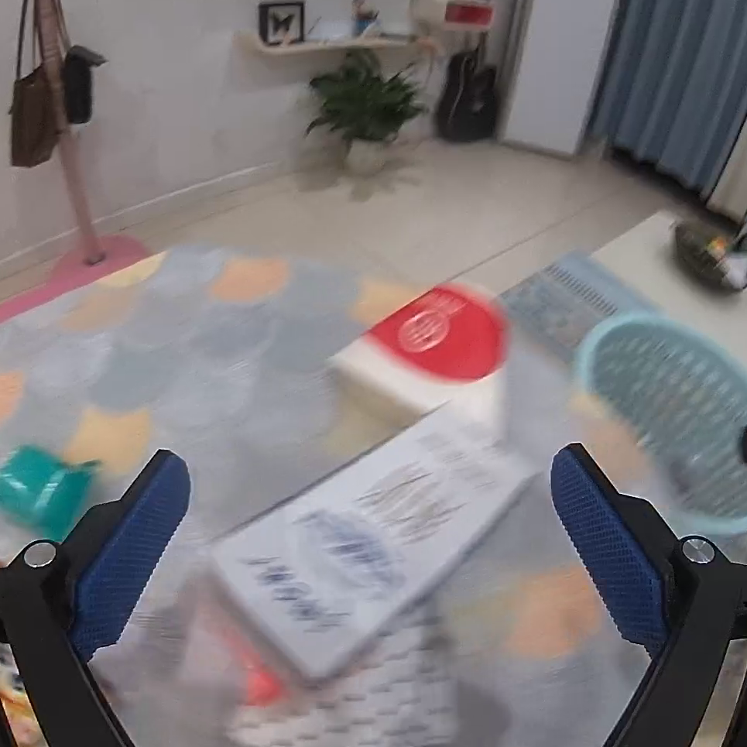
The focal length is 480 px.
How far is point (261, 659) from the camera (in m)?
0.158
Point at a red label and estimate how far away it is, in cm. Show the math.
Position in the image: (447, 333)
Edges: (399, 309), (502, 358)
Size in the image = sqrt((502 - 399)**2 + (358 - 309)**2) = 114 px
Real size ~ 6.1 cm
Distance from the camera = focal length * real size / size in the image = 480 * 6.1 / 114 = 25.7 cm
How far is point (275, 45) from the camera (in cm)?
152.8
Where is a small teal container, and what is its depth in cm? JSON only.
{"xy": [38, 490], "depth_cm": 16.8}
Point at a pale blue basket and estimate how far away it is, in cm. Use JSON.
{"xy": [687, 399], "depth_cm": 48.4}
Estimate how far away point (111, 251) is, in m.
1.460
